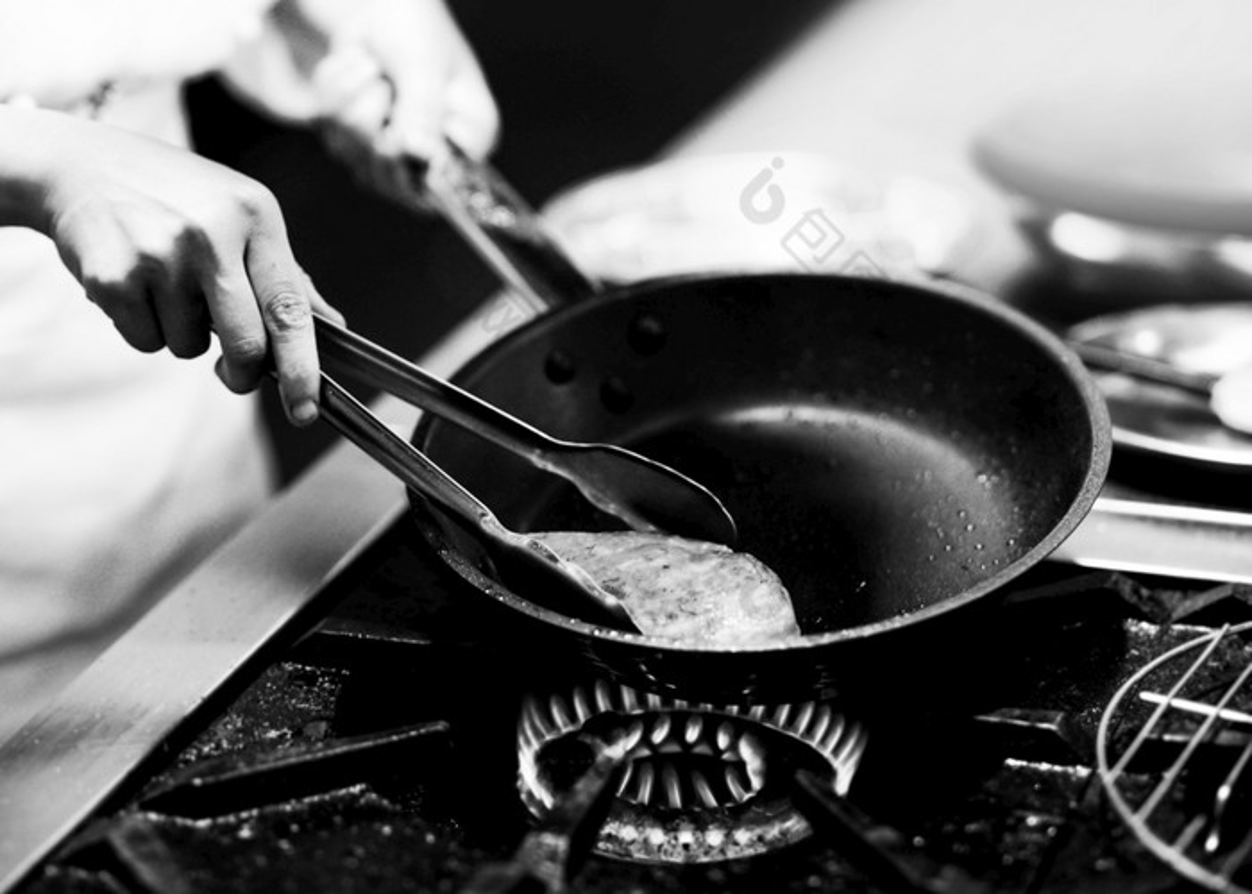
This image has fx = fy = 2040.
1. What does the burner ring seen at (687, 769) measure lengthwise? In centimetres, please. Tell me briefly.
That's around 12.5 cm.
2. Please compute the straight-line distance between the metal tongs seen at (566, 460) and the fish fillet seen at (682, 585). In centimetres, please. Tell me briefly.
I'd say 8.2 cm.
3. Compute the depth of the burner ring seen at (687, 769) in camera coordinates. In centimetres, please. Tell me briefly.
It's about 77.2 cm away.
